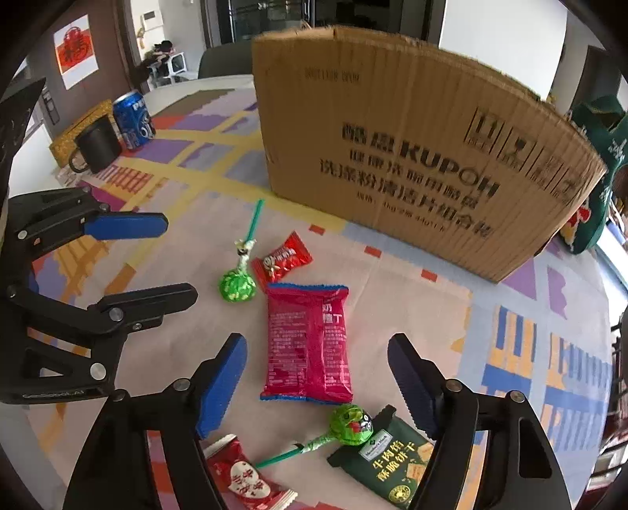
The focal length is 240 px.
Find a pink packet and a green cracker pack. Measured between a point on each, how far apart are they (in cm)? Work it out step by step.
Pink packet: at (308, 345), depth ≈ 14.2 cm
Green cracker pack: at (386, 463), depth ≈ 10.6 cm
Gap in the image plane ≈ 8.4 cm
Depth gap = 14.2 - 10.6 = 3.6 cm
Distance = √(gap in the image plane² + depth gap²) = √(8.4² + 3.6²) = 9.1 cm
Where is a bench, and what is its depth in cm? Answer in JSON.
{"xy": [392, 290], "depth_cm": 17.7}
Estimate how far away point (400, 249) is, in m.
0.195
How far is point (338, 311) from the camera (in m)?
0.155
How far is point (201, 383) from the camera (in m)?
0.072
